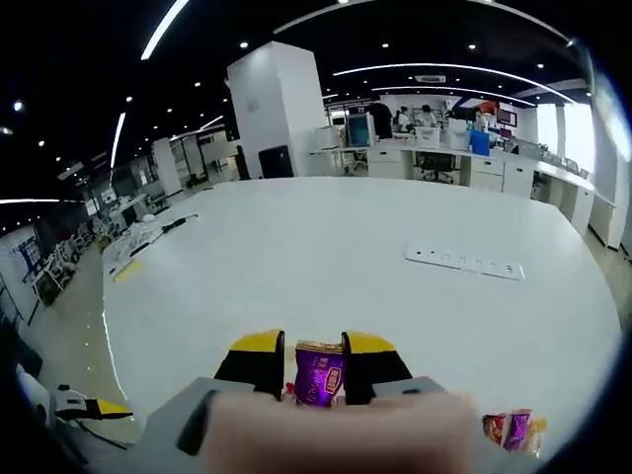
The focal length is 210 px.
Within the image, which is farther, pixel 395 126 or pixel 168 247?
pixel 395 126

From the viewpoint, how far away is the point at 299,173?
281.6 cm

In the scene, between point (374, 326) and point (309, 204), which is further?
point (309, 204)

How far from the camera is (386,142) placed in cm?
235.8

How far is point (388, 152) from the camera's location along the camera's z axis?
6.660ft

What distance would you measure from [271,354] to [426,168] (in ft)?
10.949

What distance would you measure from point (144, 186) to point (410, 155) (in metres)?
6.798

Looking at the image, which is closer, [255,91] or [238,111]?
[255,91]

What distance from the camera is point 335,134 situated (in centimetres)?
239.3

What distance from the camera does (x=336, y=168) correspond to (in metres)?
3.464

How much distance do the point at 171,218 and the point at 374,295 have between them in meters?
1.200

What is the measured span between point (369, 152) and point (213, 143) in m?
5.698

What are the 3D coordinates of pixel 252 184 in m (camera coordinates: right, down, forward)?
(-0.416, -0.379, 1.347)

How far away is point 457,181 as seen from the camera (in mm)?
2591

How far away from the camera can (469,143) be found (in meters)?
1.579

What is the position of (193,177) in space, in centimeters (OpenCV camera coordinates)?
(-397.2, -206.7, 585.8)

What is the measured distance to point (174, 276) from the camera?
494mm

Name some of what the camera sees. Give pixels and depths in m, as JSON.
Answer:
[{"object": "power strip", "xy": [467, 263], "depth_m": 0.351}, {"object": "purple snack packet", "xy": [318, 372], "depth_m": 0.114}]
